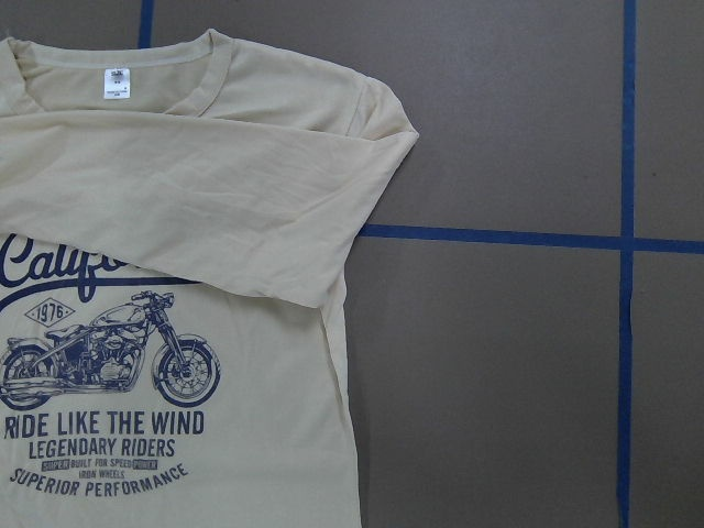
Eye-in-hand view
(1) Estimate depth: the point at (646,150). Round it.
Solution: 41 cm.
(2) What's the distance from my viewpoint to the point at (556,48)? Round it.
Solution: 42 cm.
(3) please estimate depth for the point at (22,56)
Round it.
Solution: 42 cm.
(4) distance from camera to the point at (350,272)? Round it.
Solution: 40 cm.
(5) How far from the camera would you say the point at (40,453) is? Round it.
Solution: 38 cm.
